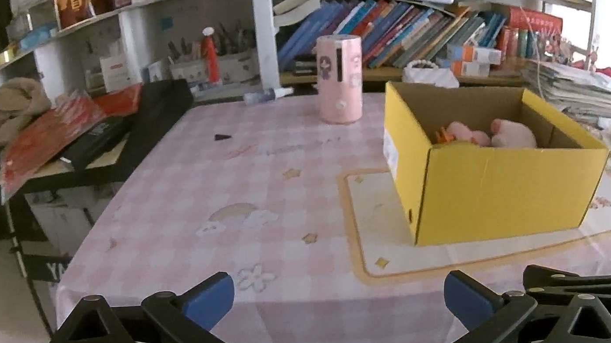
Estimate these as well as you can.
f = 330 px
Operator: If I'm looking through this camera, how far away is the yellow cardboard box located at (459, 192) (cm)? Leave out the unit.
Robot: 31.0
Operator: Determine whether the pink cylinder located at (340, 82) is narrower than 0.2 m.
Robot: Yes.
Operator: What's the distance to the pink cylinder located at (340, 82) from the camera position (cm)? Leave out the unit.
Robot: 57.8
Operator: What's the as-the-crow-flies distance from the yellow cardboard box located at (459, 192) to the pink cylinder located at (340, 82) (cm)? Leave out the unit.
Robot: 35.8
